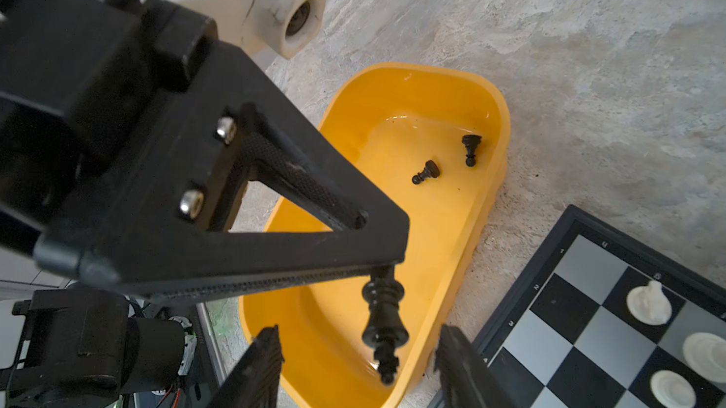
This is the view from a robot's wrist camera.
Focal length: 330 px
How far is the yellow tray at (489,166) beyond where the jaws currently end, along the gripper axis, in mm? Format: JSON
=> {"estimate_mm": 123}
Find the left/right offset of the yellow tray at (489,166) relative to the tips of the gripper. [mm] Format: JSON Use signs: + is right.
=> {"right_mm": 87}
